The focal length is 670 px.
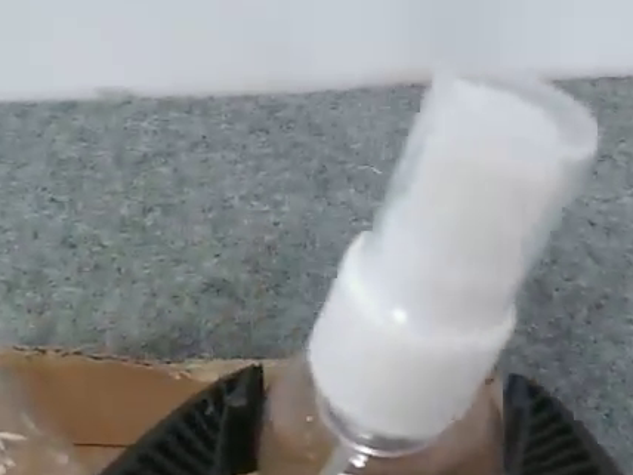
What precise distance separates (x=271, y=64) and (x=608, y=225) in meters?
0.232

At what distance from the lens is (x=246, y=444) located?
4.59 inches

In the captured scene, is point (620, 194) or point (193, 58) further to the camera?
point (193, 58)

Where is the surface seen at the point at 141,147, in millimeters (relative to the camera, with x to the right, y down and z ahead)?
(-103, -53, 400)

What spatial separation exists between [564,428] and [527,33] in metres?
0.345

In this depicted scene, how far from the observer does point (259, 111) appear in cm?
40.9

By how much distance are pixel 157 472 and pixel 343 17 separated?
34.8cm

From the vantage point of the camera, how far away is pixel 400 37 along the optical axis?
408 mm

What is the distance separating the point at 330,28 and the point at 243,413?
0.333m

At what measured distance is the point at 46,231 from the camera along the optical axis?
0.367m

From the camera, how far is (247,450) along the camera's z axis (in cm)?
11.8

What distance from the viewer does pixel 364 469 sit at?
0.354 ft

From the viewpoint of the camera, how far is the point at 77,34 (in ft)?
1.342

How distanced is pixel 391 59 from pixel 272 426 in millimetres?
337

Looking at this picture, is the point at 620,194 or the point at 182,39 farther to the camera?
the point at 182,39

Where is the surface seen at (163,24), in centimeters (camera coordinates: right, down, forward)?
(-9.1, -12.7, 40.8)

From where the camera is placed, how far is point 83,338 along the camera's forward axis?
1.065 feet

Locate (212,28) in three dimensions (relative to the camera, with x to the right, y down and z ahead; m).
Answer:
(-0.063, -0.126, 0.412)

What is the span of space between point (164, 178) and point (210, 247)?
0.061 meters

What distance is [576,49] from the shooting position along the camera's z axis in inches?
16.10

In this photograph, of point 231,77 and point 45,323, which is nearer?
point 45,323
